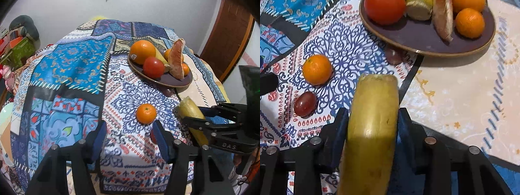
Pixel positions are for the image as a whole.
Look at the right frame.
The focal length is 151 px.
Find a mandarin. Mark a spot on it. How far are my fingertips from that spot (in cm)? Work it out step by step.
Where the fingertips would meet: pixel (372, 117), depth ≈ 12.9 cm
Mandarin: pixel (317, 69), depth ≈ 14.7 cm
Forward = object depth - fingertip depth = 14.7 - 12.9 = 1.8 cm
Right of the fingertips ≈ -5.6 cm
Down from the fingertips ≈ -4.3 cm
Distance = √(forward² + right² + down²) = √(1.8² + (-5.6)² + (-4.3)²) = 7.3 cm
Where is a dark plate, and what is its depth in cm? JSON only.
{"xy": [426, 41], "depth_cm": 15.7}
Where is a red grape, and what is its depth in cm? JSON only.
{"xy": [305, 104], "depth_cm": 13.7}
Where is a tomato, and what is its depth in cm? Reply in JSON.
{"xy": [384, 5], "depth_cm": 14.9}
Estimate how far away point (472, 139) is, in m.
0.107
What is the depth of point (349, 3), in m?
0.217
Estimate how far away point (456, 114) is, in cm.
12.0
